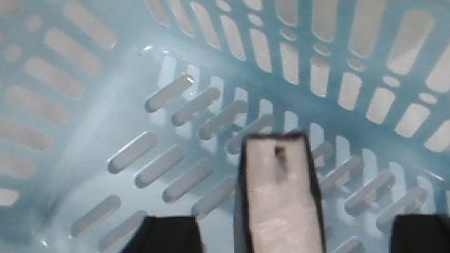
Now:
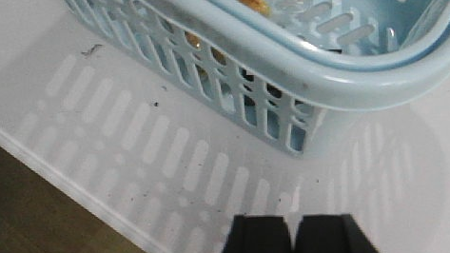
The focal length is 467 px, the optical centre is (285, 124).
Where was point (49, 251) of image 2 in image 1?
out of view
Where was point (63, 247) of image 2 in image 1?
out of view
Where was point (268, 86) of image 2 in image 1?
out of view
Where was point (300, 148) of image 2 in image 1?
out of view
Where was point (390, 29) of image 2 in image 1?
out of view
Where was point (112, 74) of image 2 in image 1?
out of view
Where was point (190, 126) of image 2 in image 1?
out of view
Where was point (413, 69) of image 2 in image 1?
out of view
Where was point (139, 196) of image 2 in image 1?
out of view
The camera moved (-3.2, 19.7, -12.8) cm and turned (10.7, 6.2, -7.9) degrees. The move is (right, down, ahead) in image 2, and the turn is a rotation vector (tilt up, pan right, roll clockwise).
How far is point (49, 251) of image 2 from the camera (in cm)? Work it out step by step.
In image 1: out of view, so can't triangulate
Estimated depth ≈ 102.5 cm
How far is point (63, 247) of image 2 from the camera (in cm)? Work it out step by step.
In image 1: out of view, so can't triangulate
Estimated depth ≈ 103.0 cm
